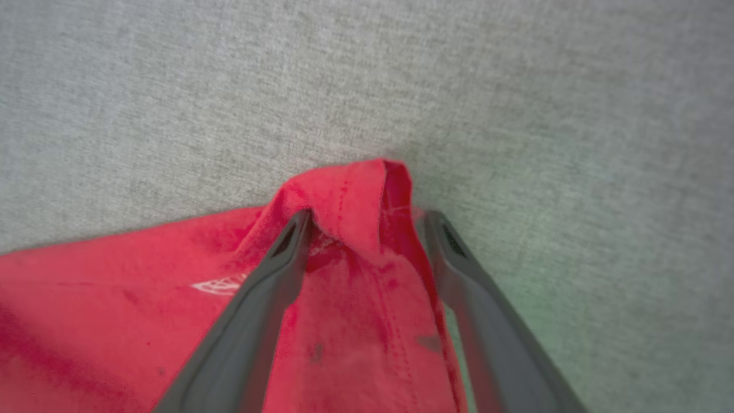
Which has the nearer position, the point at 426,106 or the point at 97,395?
the point at 426,106

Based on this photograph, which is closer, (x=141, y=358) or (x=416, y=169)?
(x=416, y=169)

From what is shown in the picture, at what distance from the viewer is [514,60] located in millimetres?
82

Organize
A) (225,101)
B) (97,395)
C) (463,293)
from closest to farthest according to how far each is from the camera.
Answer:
(463,293) < (225,101) < (97,395)

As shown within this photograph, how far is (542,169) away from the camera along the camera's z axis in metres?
0.086

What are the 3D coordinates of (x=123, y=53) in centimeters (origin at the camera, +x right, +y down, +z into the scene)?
(-8.7, -5.5, 9.7)

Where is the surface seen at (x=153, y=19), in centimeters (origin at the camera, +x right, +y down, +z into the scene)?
(-7.4, -6.5, 9.4)

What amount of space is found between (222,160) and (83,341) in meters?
0.102

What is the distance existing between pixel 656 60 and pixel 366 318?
0.118m

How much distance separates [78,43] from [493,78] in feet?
0.487

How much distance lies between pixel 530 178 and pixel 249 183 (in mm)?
90

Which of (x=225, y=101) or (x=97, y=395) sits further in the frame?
(x=97, y=395)

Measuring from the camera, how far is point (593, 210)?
0.086m

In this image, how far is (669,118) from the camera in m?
0.080

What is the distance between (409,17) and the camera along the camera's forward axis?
0.084 m

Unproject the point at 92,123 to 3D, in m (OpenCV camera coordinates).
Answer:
(-0.104, -0.031, 0.102)

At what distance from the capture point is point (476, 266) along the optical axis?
3.06 inches

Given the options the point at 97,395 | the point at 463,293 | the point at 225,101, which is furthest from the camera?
the point at 97,395

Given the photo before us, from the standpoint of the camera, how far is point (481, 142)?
0.086m

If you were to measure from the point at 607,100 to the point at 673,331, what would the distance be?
78 mm

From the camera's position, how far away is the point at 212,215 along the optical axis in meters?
0.100

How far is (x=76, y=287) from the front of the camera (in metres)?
0.110

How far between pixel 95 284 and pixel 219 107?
88 millimetres
